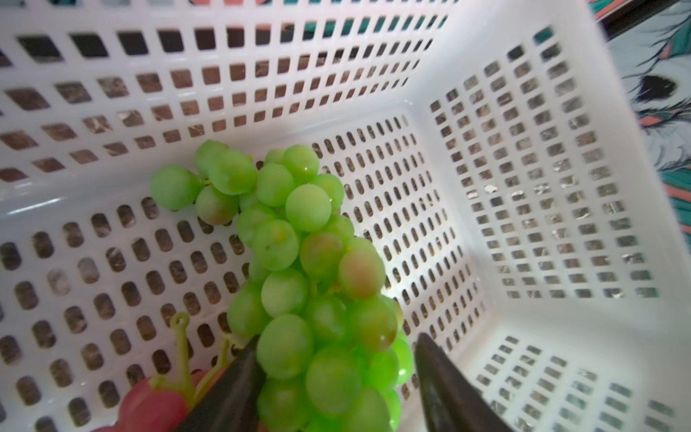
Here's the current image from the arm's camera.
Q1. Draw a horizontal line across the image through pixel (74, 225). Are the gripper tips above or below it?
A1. below

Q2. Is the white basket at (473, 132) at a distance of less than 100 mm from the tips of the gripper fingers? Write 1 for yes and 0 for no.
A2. 0

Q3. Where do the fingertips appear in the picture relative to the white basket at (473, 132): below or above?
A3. below

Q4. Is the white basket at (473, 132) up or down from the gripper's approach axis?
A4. up

